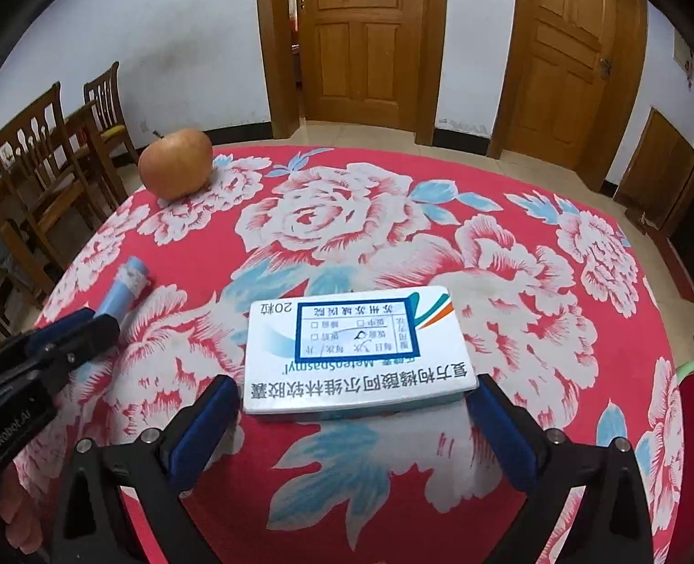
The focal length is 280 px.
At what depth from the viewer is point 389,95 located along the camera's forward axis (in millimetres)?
1479

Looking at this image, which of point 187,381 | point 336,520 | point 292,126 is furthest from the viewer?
point 292,126

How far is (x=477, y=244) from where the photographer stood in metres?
0.168

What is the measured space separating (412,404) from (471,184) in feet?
0.646

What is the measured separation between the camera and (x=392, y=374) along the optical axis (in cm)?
9.7

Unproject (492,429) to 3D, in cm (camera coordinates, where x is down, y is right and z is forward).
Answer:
(5.3, 5.3, 8.1)

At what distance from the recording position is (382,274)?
15.1 cm

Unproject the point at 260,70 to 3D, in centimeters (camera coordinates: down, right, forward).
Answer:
(-124.9, -50.8, 123.6)

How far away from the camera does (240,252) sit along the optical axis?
6.62 inches

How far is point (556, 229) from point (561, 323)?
10.0cm

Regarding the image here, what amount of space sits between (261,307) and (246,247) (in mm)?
70

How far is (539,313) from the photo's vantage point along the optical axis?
133 millimetres

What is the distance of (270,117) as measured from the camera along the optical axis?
1.505 m

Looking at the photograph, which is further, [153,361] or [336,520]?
[153,361]

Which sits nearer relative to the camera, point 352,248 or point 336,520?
point 336,520

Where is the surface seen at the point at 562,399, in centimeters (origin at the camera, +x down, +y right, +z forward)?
(5.8, 10.9, 10.0)

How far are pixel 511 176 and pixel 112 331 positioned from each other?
1.726m

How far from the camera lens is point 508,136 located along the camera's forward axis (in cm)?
148.6

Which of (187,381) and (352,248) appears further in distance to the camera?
(352,248)

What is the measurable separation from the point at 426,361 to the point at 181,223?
0.204 m

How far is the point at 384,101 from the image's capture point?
152.4 cm

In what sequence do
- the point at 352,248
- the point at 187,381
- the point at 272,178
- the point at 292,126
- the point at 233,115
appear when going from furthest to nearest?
the point at 292,126 > the point at 233,115 > the point at 272,178 > the point at 352,248 > the point at 187,381

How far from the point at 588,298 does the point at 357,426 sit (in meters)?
0.173
